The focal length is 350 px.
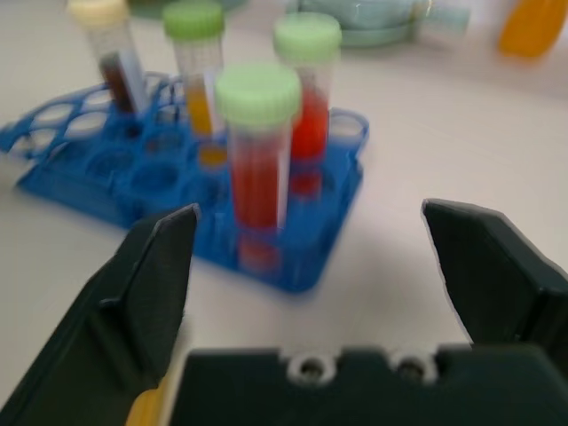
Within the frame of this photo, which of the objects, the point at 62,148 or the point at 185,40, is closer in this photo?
the point at 185,40

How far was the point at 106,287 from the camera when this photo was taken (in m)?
0.06

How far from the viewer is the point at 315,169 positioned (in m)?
0.21

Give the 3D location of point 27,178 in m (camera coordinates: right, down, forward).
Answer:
(-0.182, -0.024, 0.251)

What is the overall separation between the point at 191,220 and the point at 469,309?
0.07 m

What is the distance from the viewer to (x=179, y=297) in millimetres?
86

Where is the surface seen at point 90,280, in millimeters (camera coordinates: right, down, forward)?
(-36, 13, 66)

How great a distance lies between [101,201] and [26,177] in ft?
0.29

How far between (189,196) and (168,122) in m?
0.08

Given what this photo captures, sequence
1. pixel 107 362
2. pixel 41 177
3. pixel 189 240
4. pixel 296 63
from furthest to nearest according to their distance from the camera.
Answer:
pixel 41 177 → pixel 296 63 → pixel 189 240 → pixel 107 362

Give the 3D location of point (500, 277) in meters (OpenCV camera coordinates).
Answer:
(0.045, 0.013, 0.071)

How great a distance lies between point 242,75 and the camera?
137mm

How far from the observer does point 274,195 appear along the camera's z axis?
16.0cm

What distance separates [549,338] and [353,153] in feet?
0.56

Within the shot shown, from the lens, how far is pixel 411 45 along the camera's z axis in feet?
1.44

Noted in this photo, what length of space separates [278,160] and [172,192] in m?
0.08

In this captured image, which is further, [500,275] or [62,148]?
[62,148]

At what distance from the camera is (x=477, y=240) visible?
7.9 cm

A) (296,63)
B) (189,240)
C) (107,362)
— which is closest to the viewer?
(107,362)

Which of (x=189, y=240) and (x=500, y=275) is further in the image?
(x=189, y=240)

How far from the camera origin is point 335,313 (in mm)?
183

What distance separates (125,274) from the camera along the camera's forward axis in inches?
2.56
